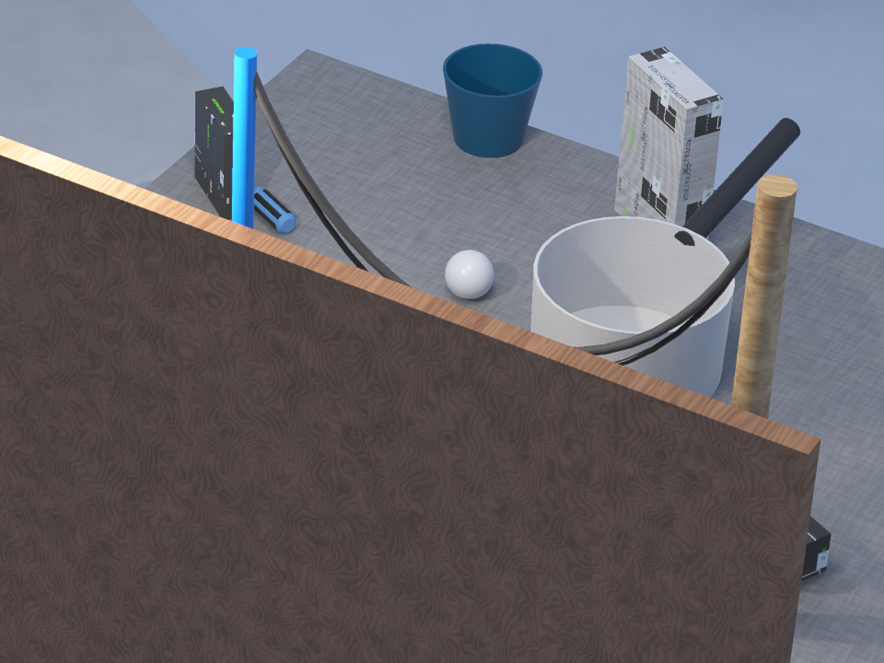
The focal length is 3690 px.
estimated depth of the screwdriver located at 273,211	3.29 m.
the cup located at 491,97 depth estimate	3.35 m.
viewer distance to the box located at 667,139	3.23 m.
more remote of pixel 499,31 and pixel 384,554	Pixel 499,31.
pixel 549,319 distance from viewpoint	3.08 m.
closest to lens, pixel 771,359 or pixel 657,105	Pixel 771,359.
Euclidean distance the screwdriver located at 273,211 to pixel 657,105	0.36 m.
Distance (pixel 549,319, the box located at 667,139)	0.24 m.
